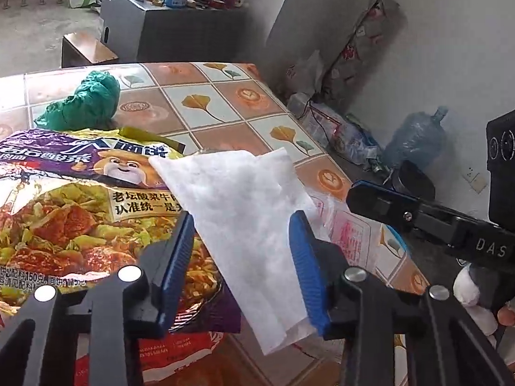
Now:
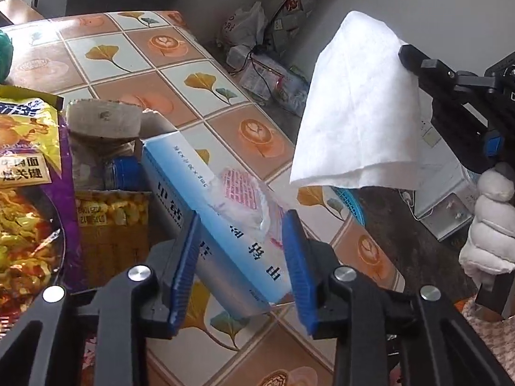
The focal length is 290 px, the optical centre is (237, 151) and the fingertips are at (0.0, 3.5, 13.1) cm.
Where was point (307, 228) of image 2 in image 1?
[372, 263]
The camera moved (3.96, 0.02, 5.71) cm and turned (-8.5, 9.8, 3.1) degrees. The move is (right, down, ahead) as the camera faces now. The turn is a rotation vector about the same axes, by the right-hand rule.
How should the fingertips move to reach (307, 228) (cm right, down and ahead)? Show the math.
Match in image 1: (372, 263)
Lens distortion: too large to triangulate
Depth ≈ 28.4 cm
Right of the camera ≈ 7.1 cm
Down from the camera ≈ 8.0 cm
Offset = (right, down, depth) − fingertips = (7.1, 8.0, 28.4) − (0.0, 3.5, 13.1) = (7.1, 4.5, 15.3) cm
Between the fingers? no
